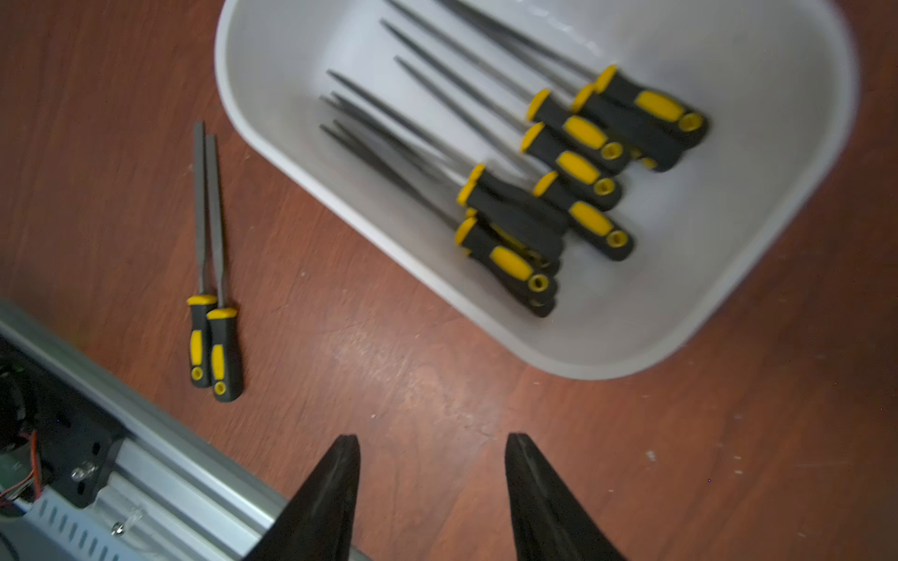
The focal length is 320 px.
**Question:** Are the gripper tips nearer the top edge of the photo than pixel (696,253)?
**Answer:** No.

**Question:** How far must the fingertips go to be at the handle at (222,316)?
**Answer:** 7.5in.

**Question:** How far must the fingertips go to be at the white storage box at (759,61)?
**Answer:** 7.6in.

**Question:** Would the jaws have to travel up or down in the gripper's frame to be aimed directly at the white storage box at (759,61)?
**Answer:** Up.

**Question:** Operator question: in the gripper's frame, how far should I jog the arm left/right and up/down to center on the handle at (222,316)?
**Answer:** 5.8in left, 1.2in down.

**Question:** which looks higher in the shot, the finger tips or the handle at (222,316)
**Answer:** The handle at (222,316).

